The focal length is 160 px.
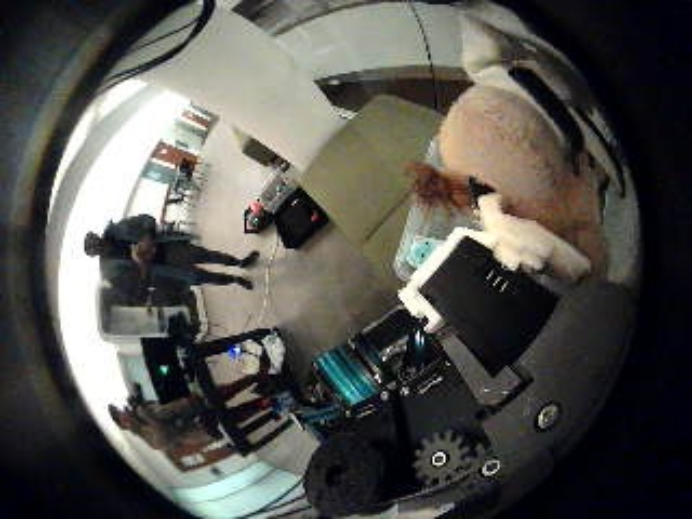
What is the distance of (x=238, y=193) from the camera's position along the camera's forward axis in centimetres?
219.4

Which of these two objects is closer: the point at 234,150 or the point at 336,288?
the point at 336,288

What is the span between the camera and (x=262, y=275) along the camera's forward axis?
5.401 feet

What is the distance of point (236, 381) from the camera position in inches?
45.27

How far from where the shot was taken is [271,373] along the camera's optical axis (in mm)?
1015

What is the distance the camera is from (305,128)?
0.914m

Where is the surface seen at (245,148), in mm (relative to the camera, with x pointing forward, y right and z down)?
(1396, -1080, -1179)

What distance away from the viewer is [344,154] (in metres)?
0.755

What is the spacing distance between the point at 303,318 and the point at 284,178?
4.690ft

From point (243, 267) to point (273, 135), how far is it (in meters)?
1.483

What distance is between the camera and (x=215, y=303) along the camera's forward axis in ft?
7.356

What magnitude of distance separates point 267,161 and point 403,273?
2067 mm

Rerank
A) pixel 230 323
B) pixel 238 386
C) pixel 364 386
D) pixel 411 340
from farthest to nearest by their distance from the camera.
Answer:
pixel 230 323
pixel 238 386
pixel 411 340
pixel 364 386

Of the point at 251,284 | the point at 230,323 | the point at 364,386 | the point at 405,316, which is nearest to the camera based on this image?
the point at 364,386

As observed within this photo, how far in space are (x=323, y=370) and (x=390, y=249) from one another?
47.7 centimetres

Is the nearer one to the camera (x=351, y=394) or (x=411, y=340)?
(x=351, y=394)

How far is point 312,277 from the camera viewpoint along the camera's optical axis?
1.347m

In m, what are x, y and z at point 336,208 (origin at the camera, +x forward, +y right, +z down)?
(0.755, -0.038, -0.223)

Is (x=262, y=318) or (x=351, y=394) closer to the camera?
(x=351, y=394)

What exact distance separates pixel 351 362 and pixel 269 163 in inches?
85.97

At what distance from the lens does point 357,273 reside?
1.170 meters

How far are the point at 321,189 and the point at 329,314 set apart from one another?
0.925 metres

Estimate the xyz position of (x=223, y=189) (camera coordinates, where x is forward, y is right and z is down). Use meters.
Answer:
(2.577, -2.350, -1.300)
